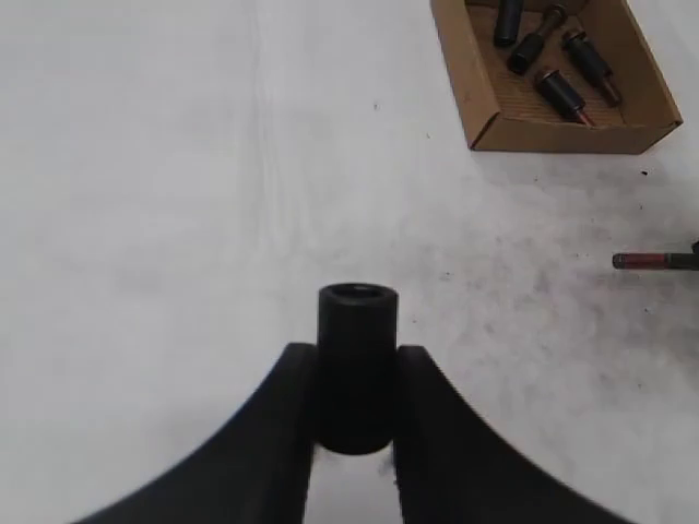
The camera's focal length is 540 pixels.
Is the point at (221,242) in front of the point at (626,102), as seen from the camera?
yes
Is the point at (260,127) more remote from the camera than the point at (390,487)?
yes
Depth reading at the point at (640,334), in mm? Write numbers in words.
three hundred forty-four millimetres
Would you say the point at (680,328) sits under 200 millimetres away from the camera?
no
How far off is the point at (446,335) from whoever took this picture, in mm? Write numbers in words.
three hundred eleven millimetres
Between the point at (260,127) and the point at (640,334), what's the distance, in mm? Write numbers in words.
two hundred seventy-five millimetres
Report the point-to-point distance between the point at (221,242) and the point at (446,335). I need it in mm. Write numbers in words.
one hundred thirty-nine millimetres
